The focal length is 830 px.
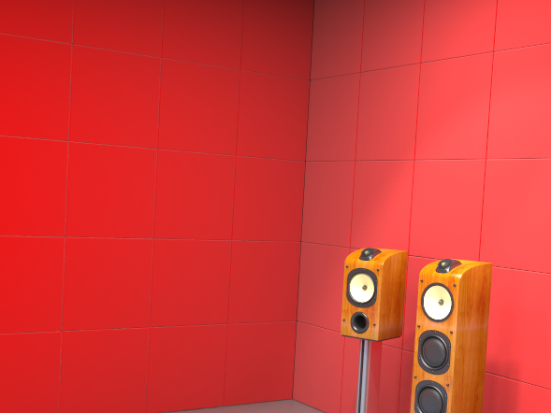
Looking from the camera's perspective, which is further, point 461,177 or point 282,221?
point 282,221

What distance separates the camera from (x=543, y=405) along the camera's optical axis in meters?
3.55

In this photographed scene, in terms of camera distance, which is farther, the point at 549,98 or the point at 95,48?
the point at 95,48

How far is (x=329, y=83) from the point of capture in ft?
16.4

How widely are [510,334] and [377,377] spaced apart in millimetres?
646

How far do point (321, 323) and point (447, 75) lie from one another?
1681 mm

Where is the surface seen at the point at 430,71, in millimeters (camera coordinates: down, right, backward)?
(-687, 792, -4260)

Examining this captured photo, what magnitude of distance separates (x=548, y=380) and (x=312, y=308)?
1.78m

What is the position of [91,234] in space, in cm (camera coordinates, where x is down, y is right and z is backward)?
(15, -98, -445)

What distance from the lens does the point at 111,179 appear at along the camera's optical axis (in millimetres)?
4498

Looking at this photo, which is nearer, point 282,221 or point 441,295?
point 441,295

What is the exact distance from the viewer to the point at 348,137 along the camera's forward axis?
481 centimetres

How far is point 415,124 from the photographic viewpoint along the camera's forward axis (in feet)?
14.2

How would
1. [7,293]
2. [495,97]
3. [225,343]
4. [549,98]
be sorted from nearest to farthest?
[549,98] < [495,97] < [7,293] < [225,343]

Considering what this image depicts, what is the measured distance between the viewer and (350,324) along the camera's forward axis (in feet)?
12.5

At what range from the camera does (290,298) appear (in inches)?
203

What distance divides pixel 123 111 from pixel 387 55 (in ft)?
4.80

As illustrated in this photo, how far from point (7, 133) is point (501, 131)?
2411mm

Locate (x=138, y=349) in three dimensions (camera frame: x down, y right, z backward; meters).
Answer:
(0.80, -0.76, -4.61)

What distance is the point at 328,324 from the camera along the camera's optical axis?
490 centimetres

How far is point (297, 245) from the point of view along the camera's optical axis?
16.9ft

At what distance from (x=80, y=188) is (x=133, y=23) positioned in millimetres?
932

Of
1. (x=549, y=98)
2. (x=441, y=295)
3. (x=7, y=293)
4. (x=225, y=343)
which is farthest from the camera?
(x=225, y=343)
